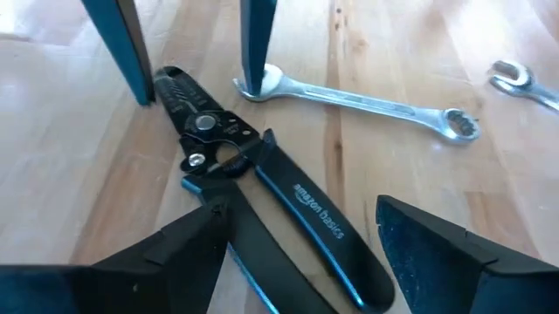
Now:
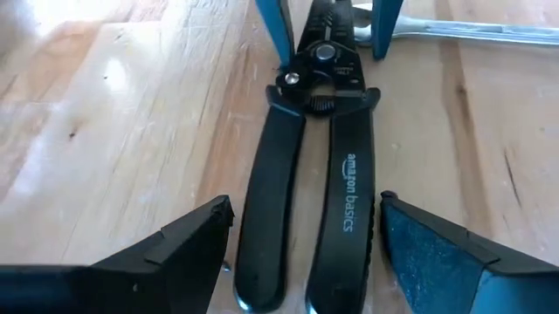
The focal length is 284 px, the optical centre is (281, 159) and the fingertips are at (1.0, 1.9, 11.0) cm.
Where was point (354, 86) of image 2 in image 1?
[250, 137]
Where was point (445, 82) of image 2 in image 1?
[327, 137]
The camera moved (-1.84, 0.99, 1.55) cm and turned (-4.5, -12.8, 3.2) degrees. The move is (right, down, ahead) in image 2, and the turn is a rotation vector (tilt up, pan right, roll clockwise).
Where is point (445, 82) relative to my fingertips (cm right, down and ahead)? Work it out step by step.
In image 1: (327, 137)
Lens distortion: small
Corrected for the turn = (327, 137) rotated by (4.5, 12.8, -3.2) degrees = (394, 108)
Parallax in x = 394 - 445 = -51 px
Pixels from centre = 394 - 281 = 113 px
Depth = (focal length * move right - pixels from centre * move ahead) / parallax = (284 * (-1.84) - 113 * 1.55) / (-51) = (-522.56 - 175.15) / (-51) = -697.71 / (-51) = 13.7 cm
Right of the camera = (x - centre x) * depth / focal length = (445 - 281) * 13.7 / 284 = 7.9 cm
Down from the camera = (y - centre y) * depth / focal length = (82 - 159) * 13.7 / 284 = -3.7 cm
Offset = (right, down, depth) - fingertips = (7.9, -3.7, 13.7) - (1.0, 1.9, 11.0) = (6.9, -5.6, 2.7) cm
Between the fingers? no
